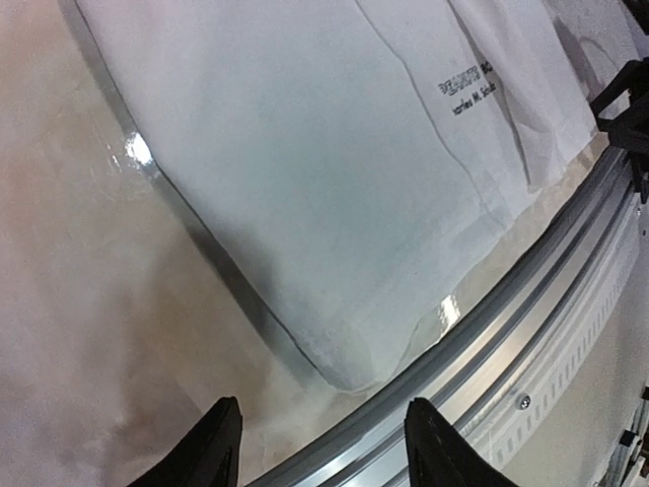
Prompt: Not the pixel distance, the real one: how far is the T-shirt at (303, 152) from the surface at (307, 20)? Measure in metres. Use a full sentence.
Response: Between the T-shirt at (303, 152) and the surface at (307, 20), the distance is 0.054 metres.

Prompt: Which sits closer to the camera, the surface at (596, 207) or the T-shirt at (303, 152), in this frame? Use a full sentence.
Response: The nearer to the camera, of the surface at (596, 207) and the T-shirt at (303, 152), is the T-shirt at (303, 152).

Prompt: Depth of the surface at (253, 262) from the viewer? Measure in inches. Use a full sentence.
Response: The surface at (253, 262) has a depth from the camera of 4.4 inches.

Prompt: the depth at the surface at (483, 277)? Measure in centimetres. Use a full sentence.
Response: The distance between the lens and the surface at (483, 277) is 15.9 centimetres.

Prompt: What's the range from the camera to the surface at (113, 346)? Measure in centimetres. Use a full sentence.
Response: The estimated depth of the surface at (113, 346) from the camera is 9.4 centimetres.

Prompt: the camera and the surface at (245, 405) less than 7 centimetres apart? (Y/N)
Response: N

